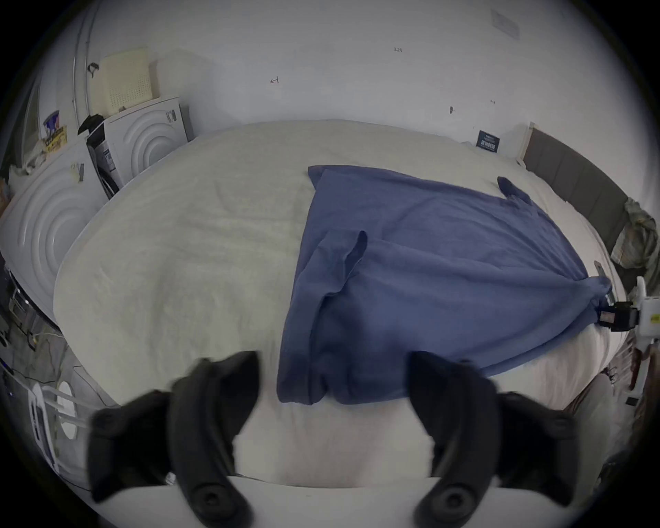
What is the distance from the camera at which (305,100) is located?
818 millimetres

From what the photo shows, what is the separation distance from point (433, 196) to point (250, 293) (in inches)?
11.71

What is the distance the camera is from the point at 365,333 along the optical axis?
0.498ft

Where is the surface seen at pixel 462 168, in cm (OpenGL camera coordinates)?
(36.2, 26.3, -41.8)

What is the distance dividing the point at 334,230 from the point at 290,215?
0.248 ft

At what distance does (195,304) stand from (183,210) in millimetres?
203

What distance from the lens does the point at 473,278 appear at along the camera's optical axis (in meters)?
0.183

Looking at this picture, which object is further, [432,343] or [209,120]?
[209,120]

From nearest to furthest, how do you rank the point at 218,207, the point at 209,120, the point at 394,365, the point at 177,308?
the point at 394,365 → the point at 177,308 → the point at 218,207 → the point at 209,120

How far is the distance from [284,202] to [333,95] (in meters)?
0.968

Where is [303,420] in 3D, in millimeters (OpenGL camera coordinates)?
(-19, -109, -109)

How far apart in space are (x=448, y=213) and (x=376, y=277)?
17.5cm

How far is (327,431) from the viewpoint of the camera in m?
0.104

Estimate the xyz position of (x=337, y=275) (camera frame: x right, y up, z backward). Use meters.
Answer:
(0.006, -0.009, -0.168)

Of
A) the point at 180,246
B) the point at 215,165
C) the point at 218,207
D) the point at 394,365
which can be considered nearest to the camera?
the point at 394,365

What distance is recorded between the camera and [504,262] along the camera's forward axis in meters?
0.198

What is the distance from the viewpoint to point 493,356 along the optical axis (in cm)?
13.6

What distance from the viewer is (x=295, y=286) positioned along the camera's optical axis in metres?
0.164

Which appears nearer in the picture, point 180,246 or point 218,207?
point 180,246

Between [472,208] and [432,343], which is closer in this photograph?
[432,343]

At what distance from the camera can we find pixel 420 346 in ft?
0.468

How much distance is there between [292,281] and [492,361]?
0.215 m

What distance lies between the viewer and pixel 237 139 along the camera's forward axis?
0.562 meters
